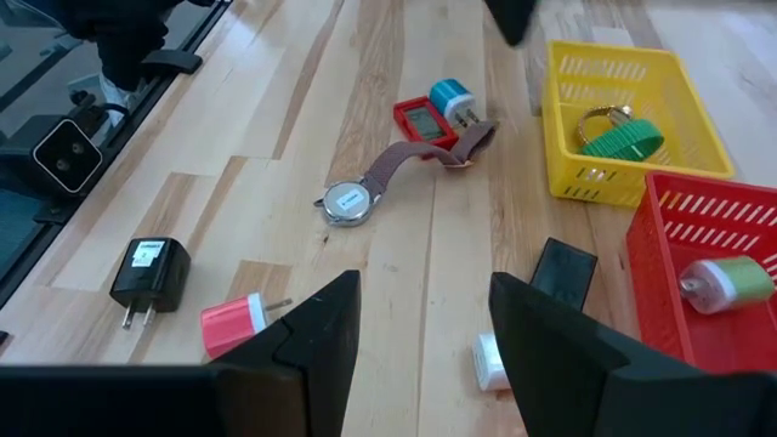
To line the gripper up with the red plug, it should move four inches left and three inches down.
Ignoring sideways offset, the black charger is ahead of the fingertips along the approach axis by four inches.
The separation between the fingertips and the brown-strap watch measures eight inches.
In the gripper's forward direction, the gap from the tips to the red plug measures four inches.
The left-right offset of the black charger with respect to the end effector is six inches left.
